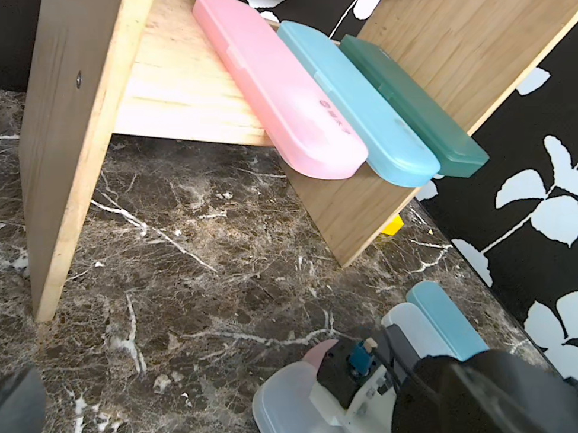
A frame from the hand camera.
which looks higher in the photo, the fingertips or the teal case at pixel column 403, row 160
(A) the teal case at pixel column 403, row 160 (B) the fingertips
A
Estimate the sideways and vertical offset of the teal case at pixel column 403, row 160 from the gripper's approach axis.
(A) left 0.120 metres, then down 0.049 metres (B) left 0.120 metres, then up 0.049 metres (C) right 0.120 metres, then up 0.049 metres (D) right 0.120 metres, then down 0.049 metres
D
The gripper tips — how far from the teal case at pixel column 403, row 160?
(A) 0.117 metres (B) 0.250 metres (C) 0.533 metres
B
